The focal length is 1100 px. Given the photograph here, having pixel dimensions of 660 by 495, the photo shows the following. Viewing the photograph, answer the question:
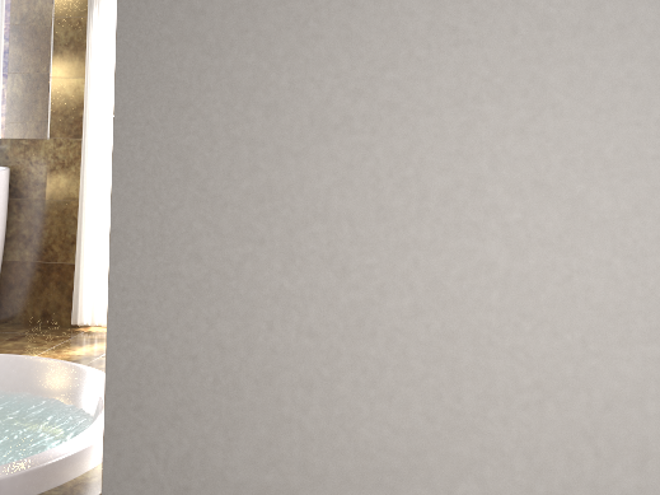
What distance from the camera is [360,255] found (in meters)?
2.29

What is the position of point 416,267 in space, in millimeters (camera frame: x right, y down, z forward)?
(170, 37, 2259)

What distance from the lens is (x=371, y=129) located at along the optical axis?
7.34 feet

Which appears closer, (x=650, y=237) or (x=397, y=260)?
(x=650, y=237)

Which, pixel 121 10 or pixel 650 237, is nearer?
pixel 650 237

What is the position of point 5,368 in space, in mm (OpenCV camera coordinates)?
(-1454, 507, 5369)

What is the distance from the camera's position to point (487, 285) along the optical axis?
2226mm

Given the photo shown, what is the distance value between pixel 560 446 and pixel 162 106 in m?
1.03

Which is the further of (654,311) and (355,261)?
(355,261)

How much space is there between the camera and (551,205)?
7.11 feet

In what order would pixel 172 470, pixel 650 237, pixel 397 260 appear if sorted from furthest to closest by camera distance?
pixel 172 470, pixel 397 260, pixel 650 237

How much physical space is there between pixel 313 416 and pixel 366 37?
752mm

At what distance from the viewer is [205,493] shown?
96.4 inches

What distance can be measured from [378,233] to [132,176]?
541 millimetres

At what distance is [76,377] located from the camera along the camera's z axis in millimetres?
5191

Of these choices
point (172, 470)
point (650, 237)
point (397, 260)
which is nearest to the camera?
point (650, 237)

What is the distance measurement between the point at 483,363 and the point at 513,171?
1.20ft

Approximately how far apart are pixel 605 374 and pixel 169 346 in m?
0.88

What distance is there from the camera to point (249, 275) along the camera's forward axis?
2.35 m

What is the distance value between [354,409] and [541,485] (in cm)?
38

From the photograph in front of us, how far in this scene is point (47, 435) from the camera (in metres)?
4.75

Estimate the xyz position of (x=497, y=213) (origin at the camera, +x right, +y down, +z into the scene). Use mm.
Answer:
(326, -65, 2198)

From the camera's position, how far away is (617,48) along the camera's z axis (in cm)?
209
